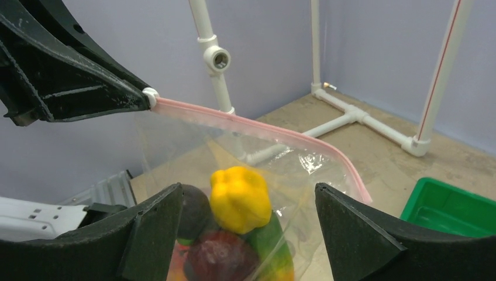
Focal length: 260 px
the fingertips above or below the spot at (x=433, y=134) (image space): Below.
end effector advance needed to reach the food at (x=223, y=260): 1.5 cm.
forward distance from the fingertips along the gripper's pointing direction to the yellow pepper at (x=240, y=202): 6.1 cm.
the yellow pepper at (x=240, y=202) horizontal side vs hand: Left.
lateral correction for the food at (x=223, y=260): Left.
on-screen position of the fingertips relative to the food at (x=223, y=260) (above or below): Above.
